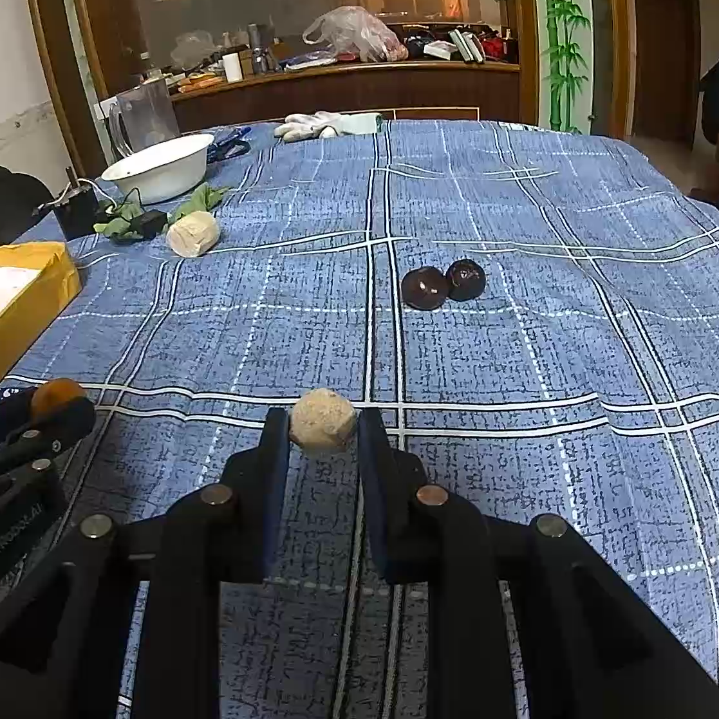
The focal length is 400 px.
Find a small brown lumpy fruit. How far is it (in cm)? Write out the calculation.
Location: (423, 287)
Endpoints: (402, 292), (448, 284)
Size in the image = √((448 - 402)² + (292 - 284)²) = 47 px
True size ≈ 2.8 cm
Depth = focal length × true size / size in the image = 400 × 2.8 / 47 = 23.8 cm
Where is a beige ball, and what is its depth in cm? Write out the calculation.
Location: (323, 418)
Endpoints: (323, 388), (323, 454)
Size in the image = 454 - 388 = 66 px
True size ≈ 2.0 cm
Depth = focal length × true size / size in the image = 400 × 2.0 / 66 = 12.1 cm
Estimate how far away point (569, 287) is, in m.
0.221
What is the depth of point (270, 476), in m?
0.082
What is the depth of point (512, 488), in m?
0.135
